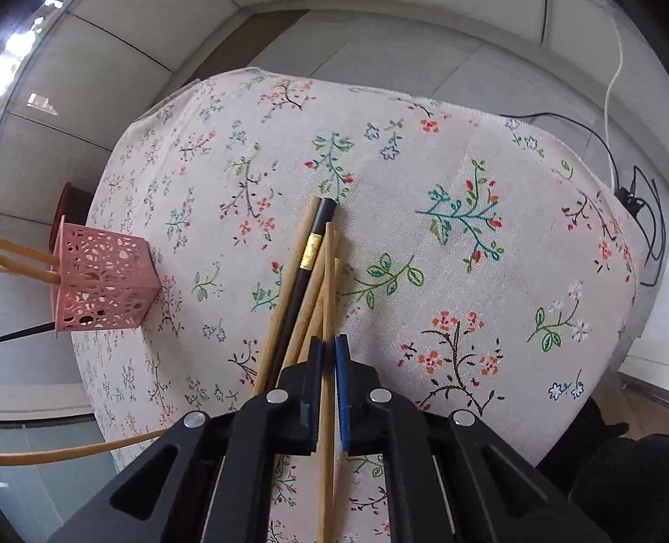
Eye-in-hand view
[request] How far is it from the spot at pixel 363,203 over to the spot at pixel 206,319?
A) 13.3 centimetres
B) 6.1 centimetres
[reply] A
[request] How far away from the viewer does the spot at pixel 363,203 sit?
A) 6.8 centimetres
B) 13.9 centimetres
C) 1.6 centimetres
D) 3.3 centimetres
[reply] B
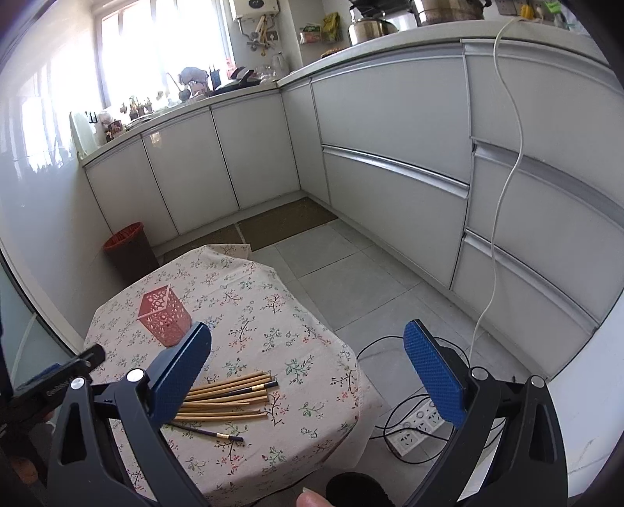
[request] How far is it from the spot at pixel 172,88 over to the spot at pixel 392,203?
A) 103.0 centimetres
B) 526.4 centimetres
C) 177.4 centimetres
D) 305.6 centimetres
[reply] C
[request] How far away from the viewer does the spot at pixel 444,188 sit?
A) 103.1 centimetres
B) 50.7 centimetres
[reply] B
